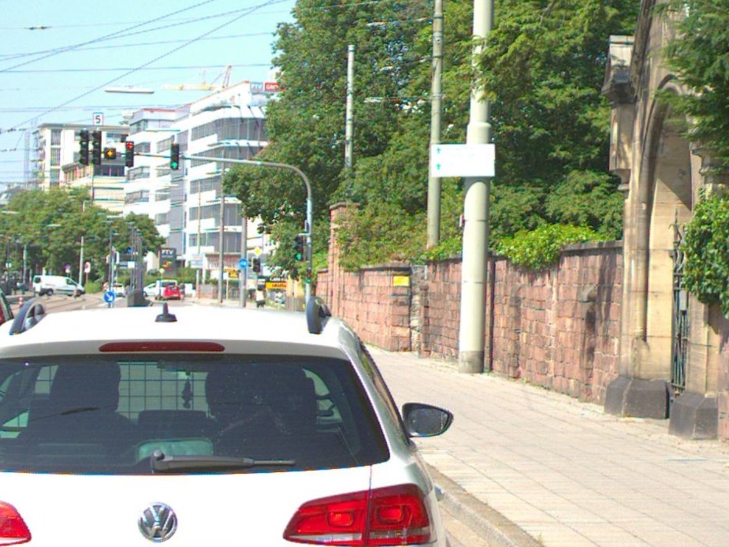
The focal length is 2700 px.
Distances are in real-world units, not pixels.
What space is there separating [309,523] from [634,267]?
22.9 m

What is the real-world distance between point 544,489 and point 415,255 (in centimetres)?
4129

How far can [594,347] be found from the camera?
1311 inches

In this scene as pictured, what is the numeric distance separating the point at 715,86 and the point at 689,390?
3276 mm

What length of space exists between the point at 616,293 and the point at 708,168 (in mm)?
6740

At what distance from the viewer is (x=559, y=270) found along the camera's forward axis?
36.8m

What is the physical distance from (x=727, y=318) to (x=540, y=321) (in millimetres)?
15050

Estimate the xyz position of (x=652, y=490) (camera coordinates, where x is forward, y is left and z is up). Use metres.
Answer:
(18.73, -2.00, -1.50)

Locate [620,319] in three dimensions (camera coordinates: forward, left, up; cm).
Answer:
(3246, -308, -56)

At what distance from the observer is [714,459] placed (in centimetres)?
2229

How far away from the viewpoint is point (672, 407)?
26.7 metres

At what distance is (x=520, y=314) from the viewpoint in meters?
40.7

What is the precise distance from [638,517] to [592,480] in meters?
2.21

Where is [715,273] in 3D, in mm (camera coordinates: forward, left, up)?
(24842, -3232, 7)

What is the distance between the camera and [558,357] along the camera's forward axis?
36679 mm

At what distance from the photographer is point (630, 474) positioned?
2040 cm

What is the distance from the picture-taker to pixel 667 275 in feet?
95.4

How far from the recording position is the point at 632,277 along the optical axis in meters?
30.1
